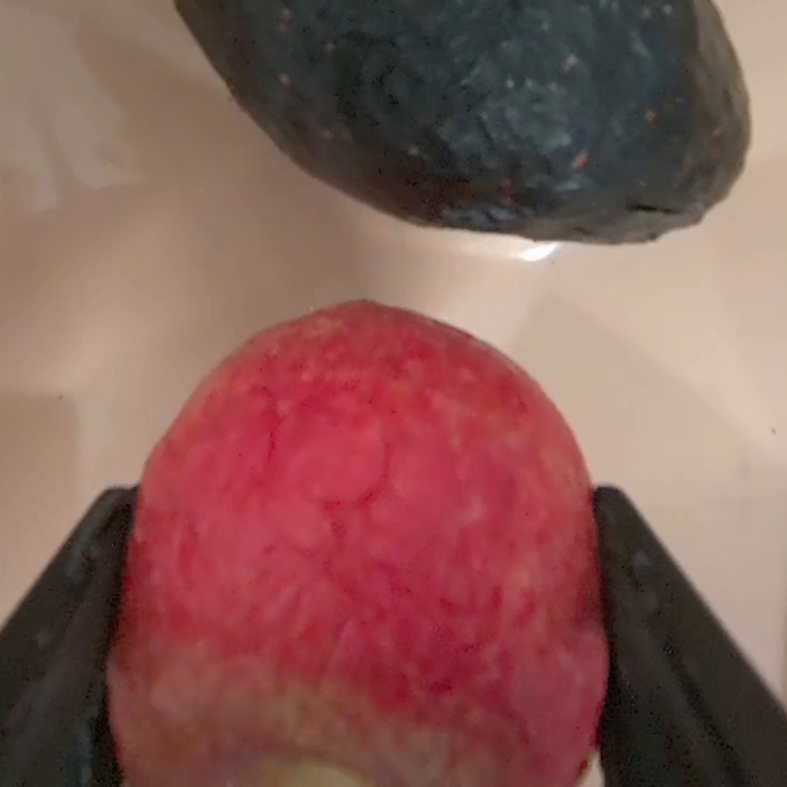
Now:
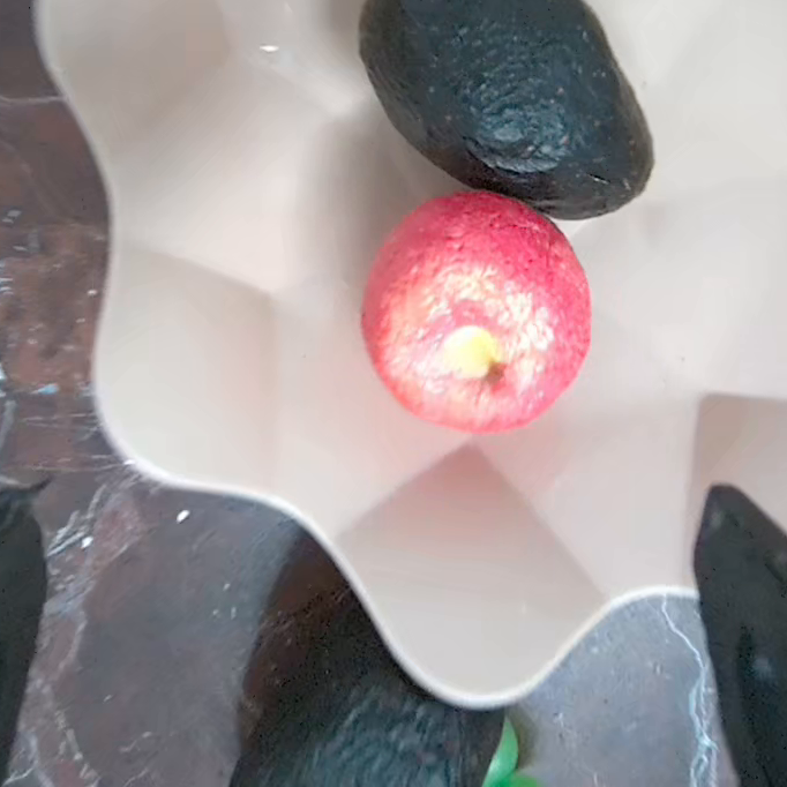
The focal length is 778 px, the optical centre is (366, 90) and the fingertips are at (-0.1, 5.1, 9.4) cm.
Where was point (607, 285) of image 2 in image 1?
[652, 310]
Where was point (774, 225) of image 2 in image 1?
out of view
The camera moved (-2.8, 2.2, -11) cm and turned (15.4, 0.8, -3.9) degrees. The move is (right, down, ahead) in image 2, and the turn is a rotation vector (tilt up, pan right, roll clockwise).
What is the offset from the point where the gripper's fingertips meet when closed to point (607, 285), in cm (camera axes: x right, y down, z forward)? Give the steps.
Same point in image 1: (652, 310)
Lens distortion: small
With the camera's turn undone = (652, 310) rotated by (-15.4, -0.8, 3.9) degrees = (650, 581)
Disparity in y = 581 − 285 = 296 px
Pixels from centre = 581 − 90 = 491 px
Depth = (focal length × move down − pixels from centre × move ahead) / disparity = (778 × 2.2 − 491 × (-11)) / 296 = (1711.6 − (-5401)) / 296 = 7112.6 / 296 = 24.0 cm
Right of the camera ≈ 7.4 cm
Down from the camera ≈ 5.6 cm
From the fingertips = (right, down, depth) − fingertips = (7.4, 5.6, 24.0) − (-0.1, 5.1, 9.4) = (7.5, 0.5, 14.6) cm
Would the fingertips close on that exact spot? no
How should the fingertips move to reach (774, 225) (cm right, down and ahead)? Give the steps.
Same point in image 1: out of view, so can't triangulate
Estimated depth ≈ 23.0 cm
Right of the camera ≈ 12.1 cm
Down from the camera ≈ 3.7 cm
From the fingertips = (right, down, depth) − fingertips = (12.1, 3.7, 23.0) − (-0.1, 5.1, 9.4) = (12.2, -1.4, 13.6) cm
Would the fingertips close on that exact spot? no
